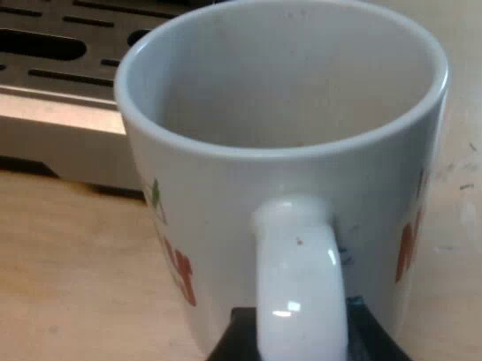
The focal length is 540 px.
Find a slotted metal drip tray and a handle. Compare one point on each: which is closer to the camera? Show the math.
Slotted metal drip tray: pixel (53, 53), depth ≈ 30.3 cm
Handle: pixel (296, 300), depth ≈ 9.5 cm
Depths: 9.5 < 30.3
Closer to the camera: handle
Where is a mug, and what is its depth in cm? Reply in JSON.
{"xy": [283, 132], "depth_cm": 18.9}
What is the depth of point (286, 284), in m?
0.097
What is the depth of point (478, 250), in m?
0.317
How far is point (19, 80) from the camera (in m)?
0.277
